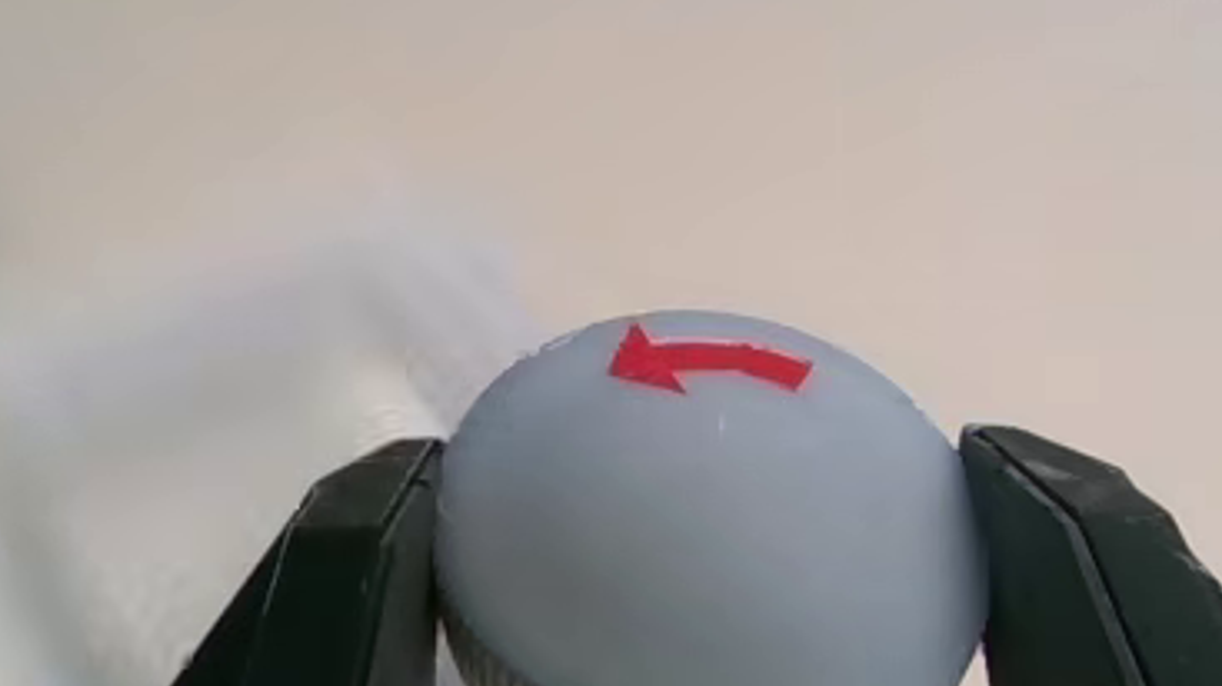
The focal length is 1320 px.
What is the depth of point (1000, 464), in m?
0.122
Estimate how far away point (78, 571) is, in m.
0.259
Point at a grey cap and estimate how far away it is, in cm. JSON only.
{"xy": [714, 554], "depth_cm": 11.3}
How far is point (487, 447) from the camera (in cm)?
12.3
